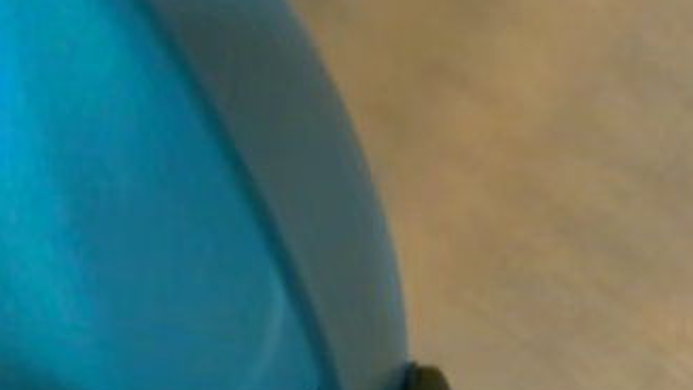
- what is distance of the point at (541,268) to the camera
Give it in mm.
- 245 mm, roughly.
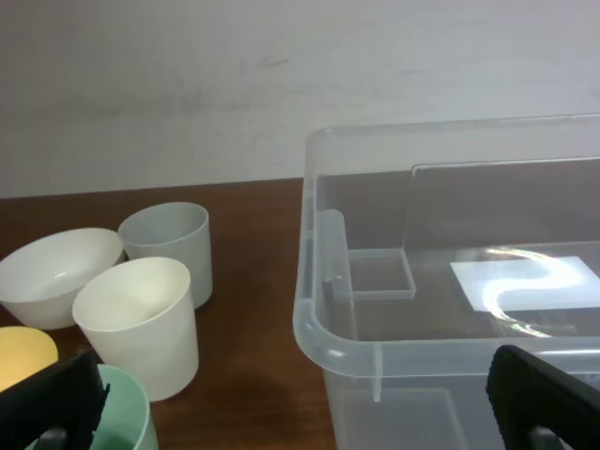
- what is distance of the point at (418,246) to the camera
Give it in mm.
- 412 mm, roughly.
